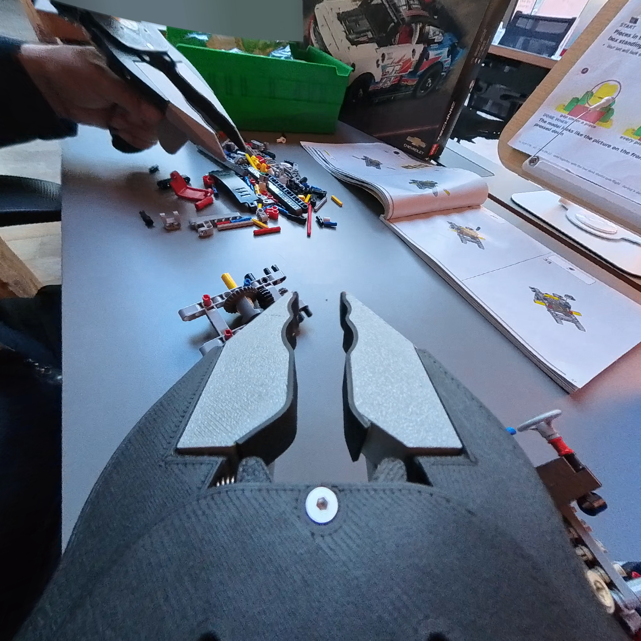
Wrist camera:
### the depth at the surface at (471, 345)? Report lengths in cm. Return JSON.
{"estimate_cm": 23.7}

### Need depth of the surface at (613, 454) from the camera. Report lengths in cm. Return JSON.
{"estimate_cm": 19.2}

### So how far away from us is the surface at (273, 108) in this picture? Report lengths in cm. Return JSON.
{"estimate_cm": 47.0}

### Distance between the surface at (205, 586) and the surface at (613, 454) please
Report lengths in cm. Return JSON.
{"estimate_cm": 27.8}

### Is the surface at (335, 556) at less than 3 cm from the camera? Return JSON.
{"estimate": false}

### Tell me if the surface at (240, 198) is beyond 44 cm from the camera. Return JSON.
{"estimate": false}

